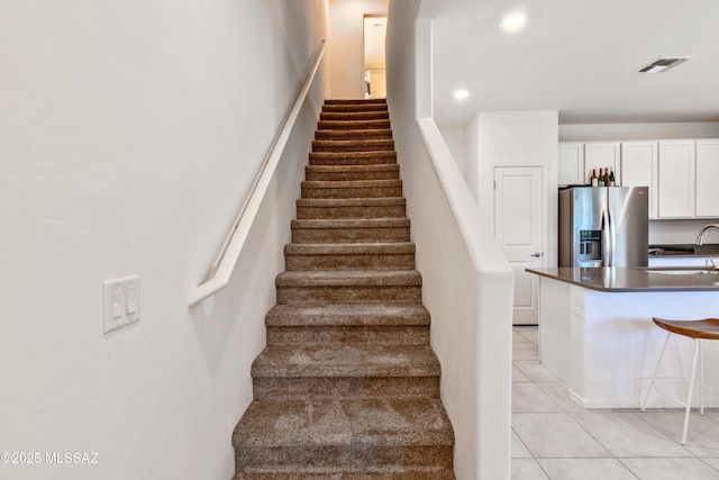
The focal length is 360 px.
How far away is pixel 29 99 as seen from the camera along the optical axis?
2.08 feet

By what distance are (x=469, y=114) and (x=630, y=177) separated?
2.22 meters

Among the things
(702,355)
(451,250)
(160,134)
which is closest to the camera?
(160,134)

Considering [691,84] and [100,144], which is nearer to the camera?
[100,144]

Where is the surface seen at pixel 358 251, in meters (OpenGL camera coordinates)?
(0.00, -0.08, -2.57)

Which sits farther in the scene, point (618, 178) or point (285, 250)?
point (618, 178)

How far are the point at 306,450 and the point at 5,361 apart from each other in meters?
1.22

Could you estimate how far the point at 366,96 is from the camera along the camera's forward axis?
294 inches

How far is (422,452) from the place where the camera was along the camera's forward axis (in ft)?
5.03

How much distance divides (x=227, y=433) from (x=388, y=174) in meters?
2.60

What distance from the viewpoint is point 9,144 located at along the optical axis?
60 centimetres

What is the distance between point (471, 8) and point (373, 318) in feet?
6.86

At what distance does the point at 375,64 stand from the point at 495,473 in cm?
886

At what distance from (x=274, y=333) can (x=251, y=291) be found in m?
0.37

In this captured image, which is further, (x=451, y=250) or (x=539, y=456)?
(x=539, y=456)

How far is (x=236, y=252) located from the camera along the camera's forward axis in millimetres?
1356

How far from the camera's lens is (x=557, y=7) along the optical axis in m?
2.32

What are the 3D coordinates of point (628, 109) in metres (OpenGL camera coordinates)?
(3.30, 1.60, -4.36)

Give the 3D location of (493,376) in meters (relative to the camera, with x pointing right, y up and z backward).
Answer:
(0.45, -0.46, -1.20)

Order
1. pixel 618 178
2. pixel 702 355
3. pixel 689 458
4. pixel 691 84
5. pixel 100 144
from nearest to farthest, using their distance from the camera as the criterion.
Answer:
1. pixel 100 144
2. pixel 689 458
3. pixel 702 355
4. pixel 691 84
5. pixel 618 178

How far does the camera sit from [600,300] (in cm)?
250

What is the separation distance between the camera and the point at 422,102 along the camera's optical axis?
2.37m

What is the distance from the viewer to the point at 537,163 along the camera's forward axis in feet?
14.5
